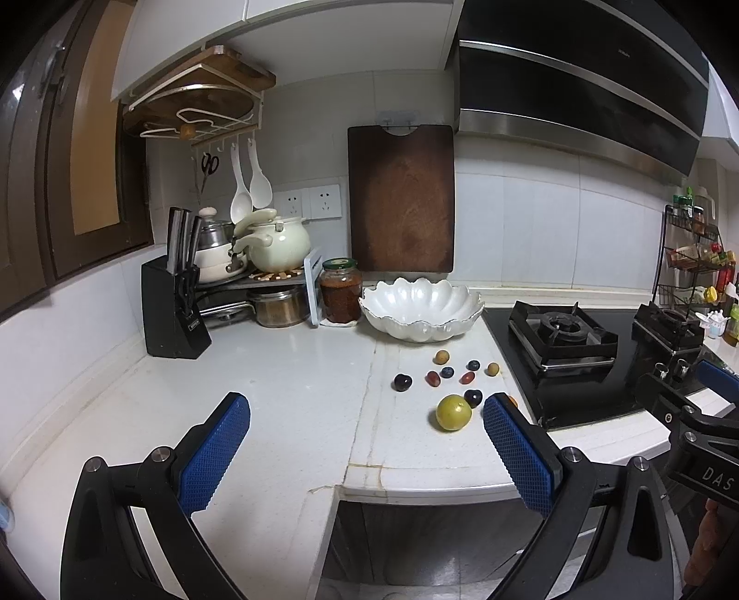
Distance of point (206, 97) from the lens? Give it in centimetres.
around 35.9 centimetres

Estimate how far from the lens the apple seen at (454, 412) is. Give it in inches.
around 13.3 inches

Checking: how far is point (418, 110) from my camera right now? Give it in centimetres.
around 58.9 centimetres

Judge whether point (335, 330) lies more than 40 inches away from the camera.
no

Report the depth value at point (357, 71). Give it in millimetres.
around 559 millimetres

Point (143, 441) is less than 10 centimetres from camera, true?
no

